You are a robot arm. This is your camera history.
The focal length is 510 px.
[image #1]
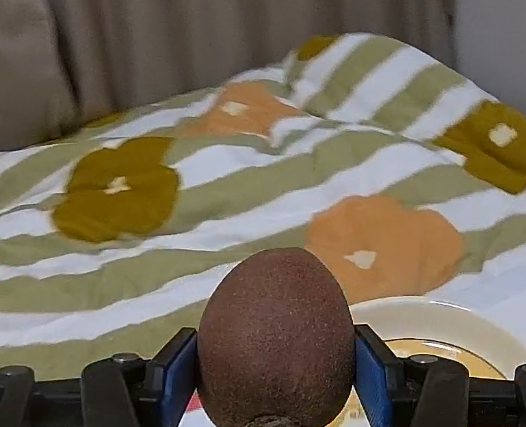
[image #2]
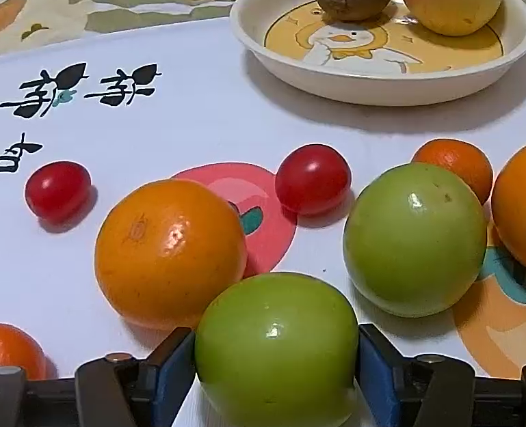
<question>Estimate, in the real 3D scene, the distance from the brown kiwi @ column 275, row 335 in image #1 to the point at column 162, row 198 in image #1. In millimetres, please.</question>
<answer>732 mm</answer>
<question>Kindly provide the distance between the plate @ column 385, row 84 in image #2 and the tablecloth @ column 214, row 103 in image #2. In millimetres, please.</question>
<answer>108 mm</answer>
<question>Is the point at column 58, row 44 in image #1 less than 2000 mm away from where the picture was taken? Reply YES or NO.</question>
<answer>YES</answer>
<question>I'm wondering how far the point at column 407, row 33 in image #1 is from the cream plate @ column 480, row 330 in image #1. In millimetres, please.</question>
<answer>1225 mm</answer>
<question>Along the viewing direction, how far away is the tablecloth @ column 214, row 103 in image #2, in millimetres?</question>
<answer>304 mm</answer>
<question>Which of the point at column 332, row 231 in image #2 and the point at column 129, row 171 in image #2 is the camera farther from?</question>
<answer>The point at column 129, row 171 in image #2</answer>
